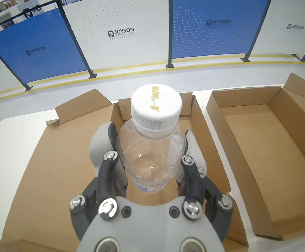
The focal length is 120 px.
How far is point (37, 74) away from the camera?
209.8 centimetres

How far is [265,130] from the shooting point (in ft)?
0.985

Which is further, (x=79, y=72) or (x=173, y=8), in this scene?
(x=79, y=72)

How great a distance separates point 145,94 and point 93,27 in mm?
2298

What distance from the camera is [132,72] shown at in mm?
2137

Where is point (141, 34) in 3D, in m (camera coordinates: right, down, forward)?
(-0.177, -1.423, 1.783)

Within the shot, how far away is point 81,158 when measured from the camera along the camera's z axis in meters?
0.243

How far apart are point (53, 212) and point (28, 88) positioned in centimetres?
328.4

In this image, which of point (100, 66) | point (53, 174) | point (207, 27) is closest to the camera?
point (53, 174)

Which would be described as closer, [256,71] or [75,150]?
[75,150]

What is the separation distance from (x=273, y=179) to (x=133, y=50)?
2.307 meters

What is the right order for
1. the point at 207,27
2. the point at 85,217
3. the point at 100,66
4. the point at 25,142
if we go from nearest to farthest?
the point at 85,217 → the point at 25,142 → the point at 207,27 → the point at 100,66

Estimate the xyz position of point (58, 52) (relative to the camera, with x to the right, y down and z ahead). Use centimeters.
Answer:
(-159.5, -124.7, 185.1)

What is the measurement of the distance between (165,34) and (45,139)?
7.056 ft

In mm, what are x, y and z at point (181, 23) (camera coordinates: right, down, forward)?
(429, -1531, 1695)

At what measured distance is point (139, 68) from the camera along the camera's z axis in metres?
2.188

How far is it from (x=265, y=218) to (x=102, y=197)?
0.243 metres

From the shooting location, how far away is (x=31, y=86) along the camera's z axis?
87.70 inches

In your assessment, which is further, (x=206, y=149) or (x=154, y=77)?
(x=154, y=77)

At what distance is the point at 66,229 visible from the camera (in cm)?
16.3

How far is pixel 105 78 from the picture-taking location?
6.909 feet

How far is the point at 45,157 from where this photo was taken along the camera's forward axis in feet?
0.948

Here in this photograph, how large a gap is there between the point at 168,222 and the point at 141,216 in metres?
0.014
